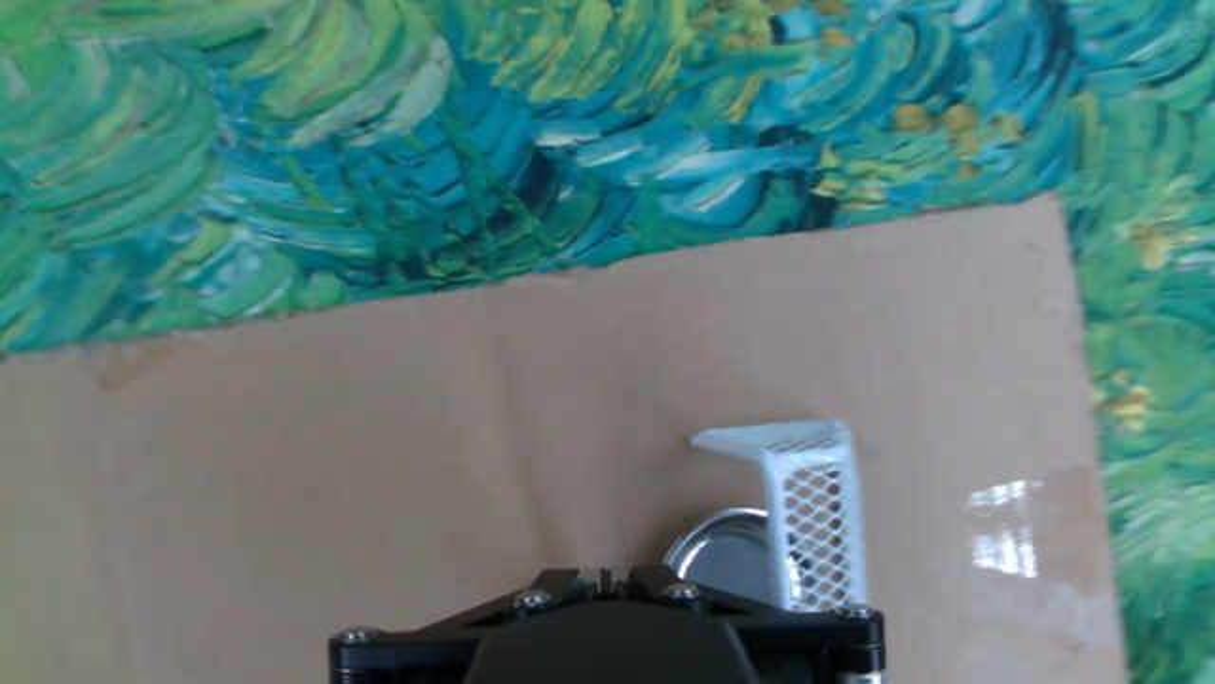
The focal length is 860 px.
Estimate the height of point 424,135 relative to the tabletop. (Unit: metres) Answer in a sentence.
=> Its height is 0.00m.
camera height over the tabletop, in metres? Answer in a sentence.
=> It's 0.28m up.
